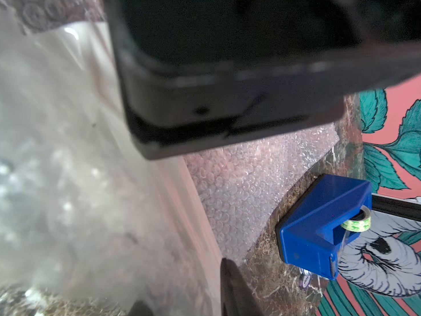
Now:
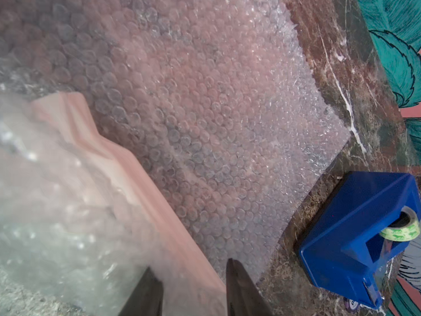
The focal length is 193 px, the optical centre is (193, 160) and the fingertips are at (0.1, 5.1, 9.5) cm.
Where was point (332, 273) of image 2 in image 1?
[304, 249]
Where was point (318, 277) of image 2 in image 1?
[290, 253]
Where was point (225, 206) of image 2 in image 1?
[236, 175]
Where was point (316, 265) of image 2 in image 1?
[292, 242]
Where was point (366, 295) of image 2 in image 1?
[329, 268]
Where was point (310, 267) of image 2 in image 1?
[285, 245]
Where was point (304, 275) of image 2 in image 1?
[277, 253]
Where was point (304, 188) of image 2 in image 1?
[294, 177]
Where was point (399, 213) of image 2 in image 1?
[359, 210]
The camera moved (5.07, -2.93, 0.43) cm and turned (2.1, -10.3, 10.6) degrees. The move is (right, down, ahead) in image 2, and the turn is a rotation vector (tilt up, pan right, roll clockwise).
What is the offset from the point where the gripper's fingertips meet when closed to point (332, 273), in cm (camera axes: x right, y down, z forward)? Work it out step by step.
Same point in image 1: (304, 249)
Lens distortion: small
Without the rotation = (304, 249) rotated by (-2.1, 10.3, -10.6) degrees = (377, 242)
Shift in x = 377 - 332 = 45 px
Pixels from centre = 377 - 193 = 184 px
Depth = (focal length * move right - pixels from centre * move ahead) / shift = (193 * 5.07 - 184 * 0.43) / 45 = (978.51 - 79.12) / 45 = 899.39 / 45 = 20.0 cm
Right of the camera: about 14.4 cm
Down from the camera: about 10.9 cm
Offset = (right, down, depth) - fingertips = (14.4, 10.9, 20.0) - (0.1, 5.1, 9.5) = (14.3, 5.8, 10.5) cm
Between the fingers? no
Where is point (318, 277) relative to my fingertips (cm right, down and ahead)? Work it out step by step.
Same point in image 1: (290, 253)
Lens distortion: small
Without the rotation = (290, 253) rotated by (-2.1, 10.3, -10.6) degrees = (360, 249)
Shift in x = 360 - 318 = 42 px
Pixels from centre = 360 - 193 = 167 px
Depth = (focal length * move right - pixels from centre * move ahead) / shift = (193 * 5.07 - 167 * 0.43) / 42 = (978.51 - 71.81) / 42 = 906.7 / 42 = 21.6 cm
Right of the camera: about 14.0 cm
Down from the camera: about 12.2 cm
Offset = (right, down, depth) - fingertips = (14.0, 12.2, 21.6) - (0.1, 5.1, 9.5) = (13.9, 7.1, 12.1) cm
Between the fingers? no
